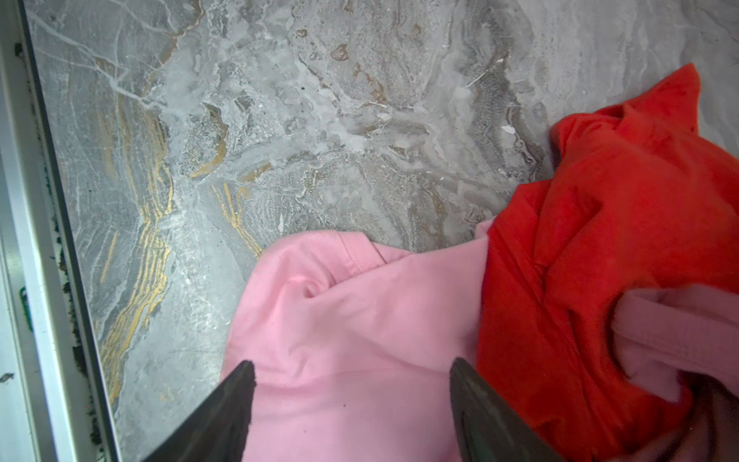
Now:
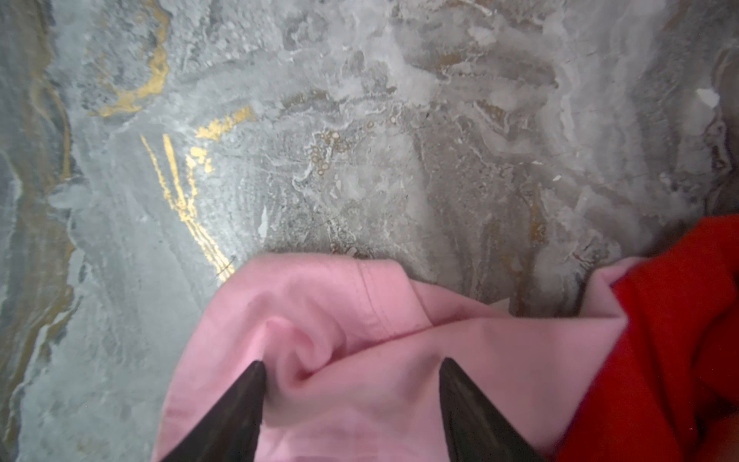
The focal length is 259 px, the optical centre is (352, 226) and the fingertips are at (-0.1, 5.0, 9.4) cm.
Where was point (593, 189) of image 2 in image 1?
[464, 182]
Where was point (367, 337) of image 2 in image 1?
[348, 276]
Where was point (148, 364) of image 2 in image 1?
[212, 324]
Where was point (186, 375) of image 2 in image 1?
[242, 316]
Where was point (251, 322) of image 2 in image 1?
[280, 274]
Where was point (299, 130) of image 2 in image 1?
[296, 171]
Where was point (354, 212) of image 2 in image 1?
[332, 211]
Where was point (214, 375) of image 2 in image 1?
[258, 313]
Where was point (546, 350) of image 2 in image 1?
[451, 264]
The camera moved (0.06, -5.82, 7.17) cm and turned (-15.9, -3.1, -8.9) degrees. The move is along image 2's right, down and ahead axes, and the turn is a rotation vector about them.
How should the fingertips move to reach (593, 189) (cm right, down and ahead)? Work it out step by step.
Same point in image 1: (464, 182)
Lens distortion: small
Without the rotation = (464, 182) rotated by (15.9, 3.1, 8.9) degrees = (503, 122)
Parallax in x = 503 − 593 = -90 px
Pixels from centre = 503 − 352 = 151 px
Depth = (focal length × move right − pixels from centre × move ahead) ÷ parallax = (259 × 0.06 − 151 × 7.17) ÷ (-90) = (15.54 − 1082.67) ÷ (-90) = -1067.13 ÷ (-90) = 11.9 cm
Right of the camera = (x − centre x) × depth ÷ focal length = (593 − 352) × 11.9 ÷ 259 = 11.1 cm
Down from the camera = (y − centre y) × depth ÷ focal length = (189 − 226) × 11.9 ÷ 259 = -1.7 cm
Offset = (right, down, depth) − fingertips = (11.1, -1.7, 11.9) − (-0.1, 5.0, 9.4) = (11.2, -6.7, 2.5) cm
Between the fingers? no
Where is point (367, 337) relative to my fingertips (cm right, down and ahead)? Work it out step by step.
Same point in image 1: (348, 276)
Lens distortion: small
Without the rotation = (348, 276) rotated by (15.9, 3.1, 8.9) degrees = (360, 204)
Parallax in y = 204 − 337 = -133 px
Pixels from centre = 204 − 226 = -22 px
Depth = (focal length × move down − pixels from centre × move ahead) ÷ parallax = (259 × (-5.82) − (-22) × 7.17) ÷ (-133) = (-1507.38 − (-157.74)) ÷ (-133) = -1349.64 ÷ (-133) = 10.1 cm
Right of the camera ≈ 0.6 cm
Down from the camera ≈ 4.1 cm
Offset = (right, down, depth) − fingertips = (0.6, 4.1, 10.1) − (-0.1, 5.0, 9.4) = (0.7, -0.9, 0.7) cm
Between the fingers? maybe
